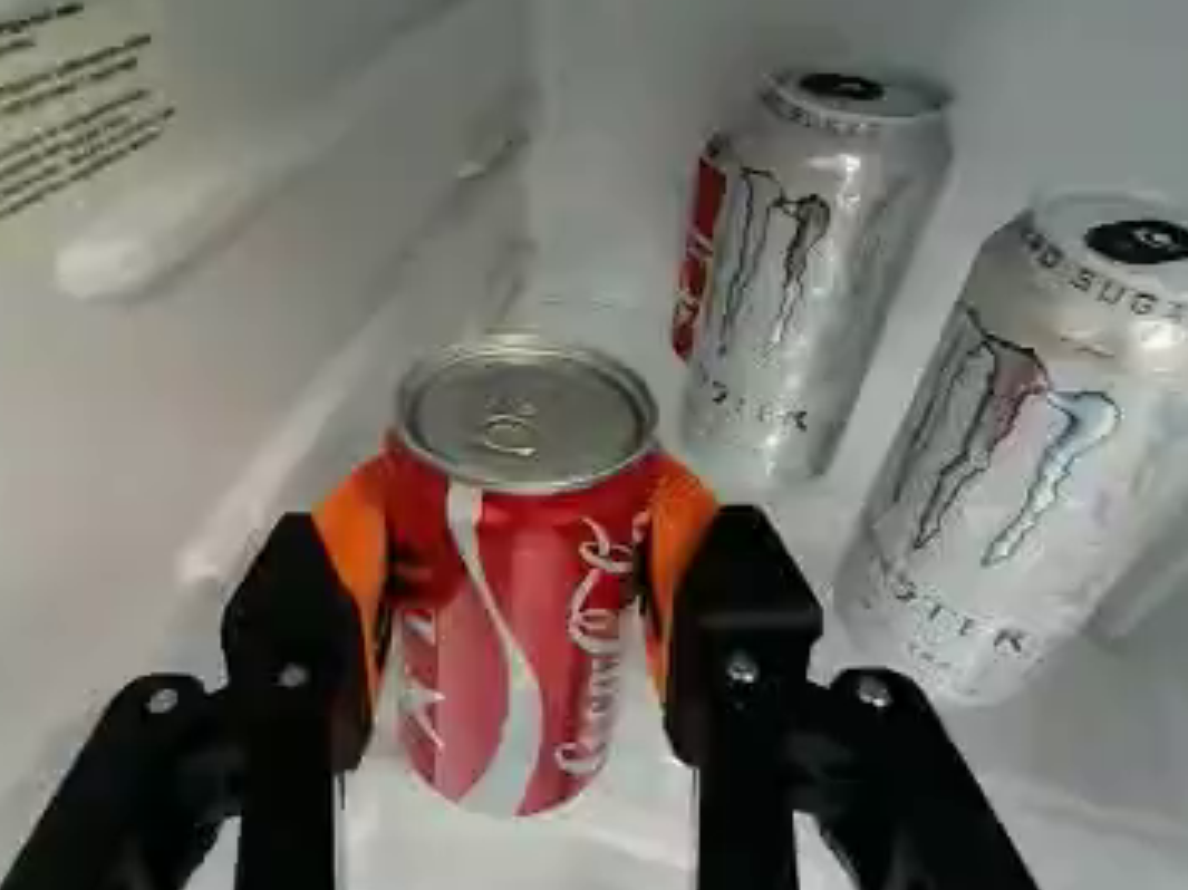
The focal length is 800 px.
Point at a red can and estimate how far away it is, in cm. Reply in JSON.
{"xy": [527, 463], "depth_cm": 14.9}
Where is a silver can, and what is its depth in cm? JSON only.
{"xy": [1112, 332], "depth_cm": 16.1}
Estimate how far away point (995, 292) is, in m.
0.18
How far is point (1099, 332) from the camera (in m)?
0.16
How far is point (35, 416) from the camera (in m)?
0.14
